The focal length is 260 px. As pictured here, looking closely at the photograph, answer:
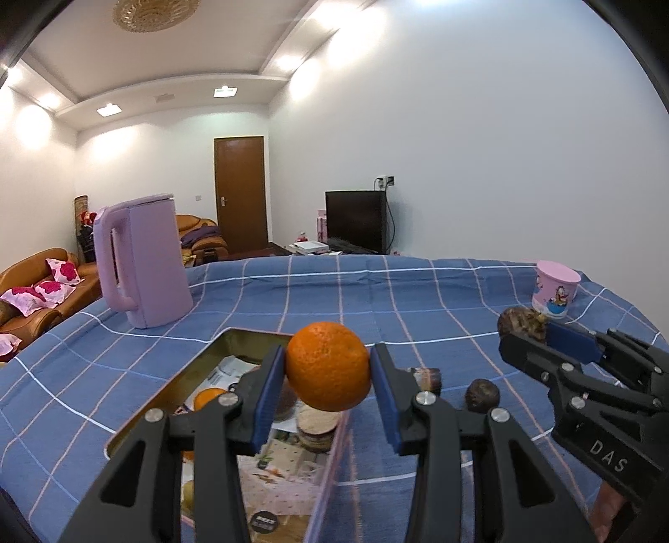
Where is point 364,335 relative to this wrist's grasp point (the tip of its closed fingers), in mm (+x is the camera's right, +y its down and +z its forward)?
(50, 31, 202)

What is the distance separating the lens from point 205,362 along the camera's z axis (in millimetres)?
227

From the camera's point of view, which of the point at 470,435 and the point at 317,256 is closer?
the point at 470,435

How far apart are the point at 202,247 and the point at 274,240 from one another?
157.1 centimetres

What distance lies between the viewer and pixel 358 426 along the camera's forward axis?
0.194 meters

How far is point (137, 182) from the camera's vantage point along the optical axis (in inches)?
117.78

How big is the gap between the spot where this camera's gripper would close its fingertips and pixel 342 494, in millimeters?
109

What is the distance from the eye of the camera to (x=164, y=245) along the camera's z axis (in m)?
0.353

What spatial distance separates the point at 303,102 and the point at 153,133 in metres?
2.559

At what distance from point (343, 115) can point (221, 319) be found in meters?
2.240

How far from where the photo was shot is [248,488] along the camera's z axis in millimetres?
132

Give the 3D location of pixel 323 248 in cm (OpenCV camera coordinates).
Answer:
(-3.0, -32.4, 219.4)

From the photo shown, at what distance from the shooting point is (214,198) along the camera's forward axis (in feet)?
12.335

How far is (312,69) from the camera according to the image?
2.173 meters

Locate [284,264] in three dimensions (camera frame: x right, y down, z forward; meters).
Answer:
(-0.079, -0.039, 0.470)

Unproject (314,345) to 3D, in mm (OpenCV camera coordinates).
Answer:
(-6, 26, 110)

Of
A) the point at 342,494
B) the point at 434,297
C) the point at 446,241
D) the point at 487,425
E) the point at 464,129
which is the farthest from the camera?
the point at 446,241

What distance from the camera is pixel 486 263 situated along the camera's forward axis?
0.448 metres

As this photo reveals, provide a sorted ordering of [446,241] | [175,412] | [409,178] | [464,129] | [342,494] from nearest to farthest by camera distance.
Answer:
[342,494], [175,412], [464,129], [446,241], [409,178]

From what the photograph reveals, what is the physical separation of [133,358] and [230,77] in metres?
3.805

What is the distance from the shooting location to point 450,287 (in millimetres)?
426

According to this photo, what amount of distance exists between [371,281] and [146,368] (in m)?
0.375

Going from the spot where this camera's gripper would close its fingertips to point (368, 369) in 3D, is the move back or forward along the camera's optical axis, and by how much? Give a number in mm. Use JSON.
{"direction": "back", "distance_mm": 21}

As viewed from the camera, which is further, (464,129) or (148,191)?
(148,191)

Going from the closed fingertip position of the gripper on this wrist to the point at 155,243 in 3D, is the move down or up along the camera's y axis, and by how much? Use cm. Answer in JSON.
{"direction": "up", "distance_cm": 10.3}

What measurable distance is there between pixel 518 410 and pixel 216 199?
4.422 metres

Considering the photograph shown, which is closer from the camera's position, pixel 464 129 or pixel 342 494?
pixel 342 494
